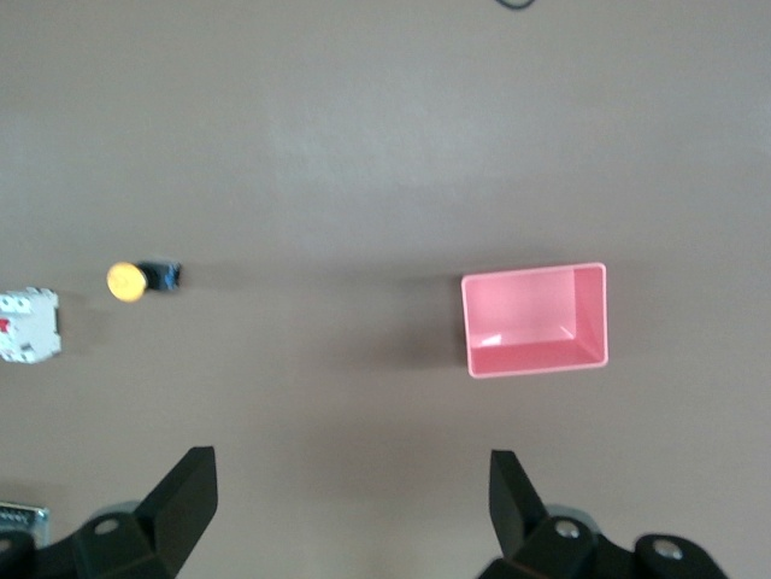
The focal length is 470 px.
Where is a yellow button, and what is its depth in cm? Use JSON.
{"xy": [127, 282], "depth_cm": 47.7}
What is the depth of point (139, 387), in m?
0.583
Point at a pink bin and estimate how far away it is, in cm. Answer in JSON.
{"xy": [534, 320], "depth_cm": 54.4}
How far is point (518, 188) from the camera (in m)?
0.517
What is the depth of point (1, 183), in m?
0.543
